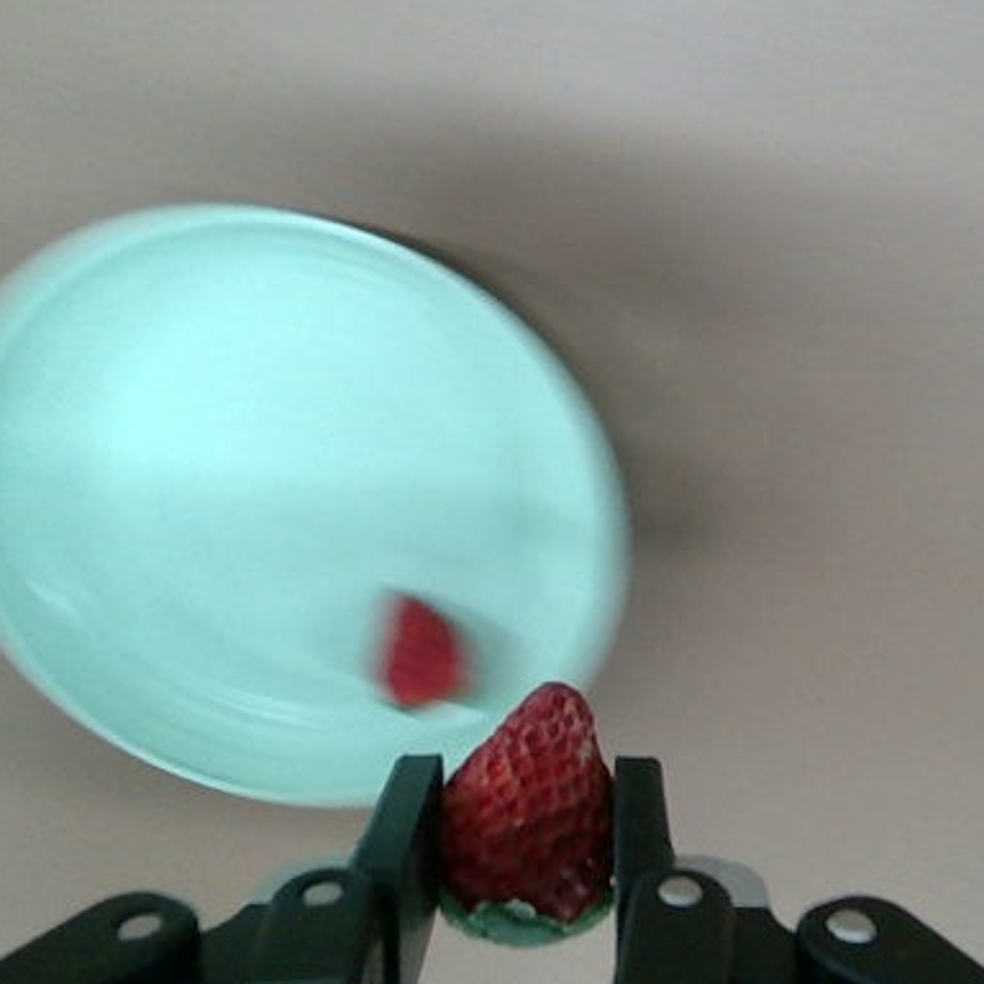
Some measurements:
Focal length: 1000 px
**Question:** The red strawberry less wide than 4 cm?
**Answer:** Yes.

**Question:** Which is closer to the camera if you compare the red strawberry and the pale green plate?
**Answer:** The red strawberry sits closer.

**Question:** How far apart, point to point, are the pale green plate near (221,454) and the red strawberry near (524,795)?
**Answer:** I get 19.8 cm.

